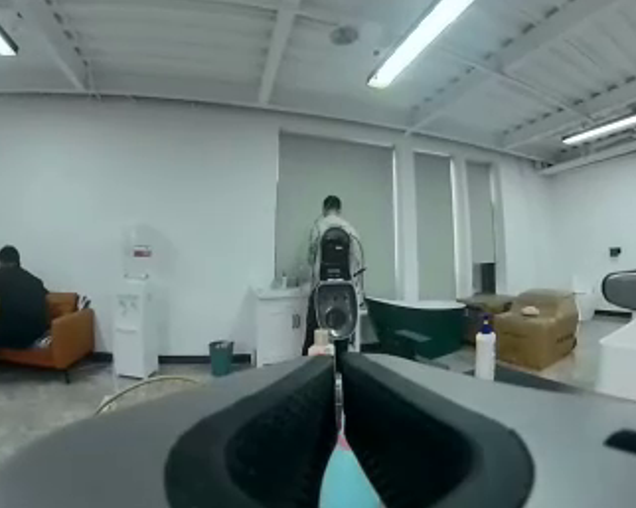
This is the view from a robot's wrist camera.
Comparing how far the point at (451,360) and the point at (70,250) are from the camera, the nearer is the point at (70,250).
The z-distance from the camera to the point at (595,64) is 1.74 m.
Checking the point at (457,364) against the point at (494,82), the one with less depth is the point at (494,82).
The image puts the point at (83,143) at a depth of 2.33 m.
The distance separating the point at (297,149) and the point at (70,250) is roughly 2.48 m.
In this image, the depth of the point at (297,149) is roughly 3.07 m.
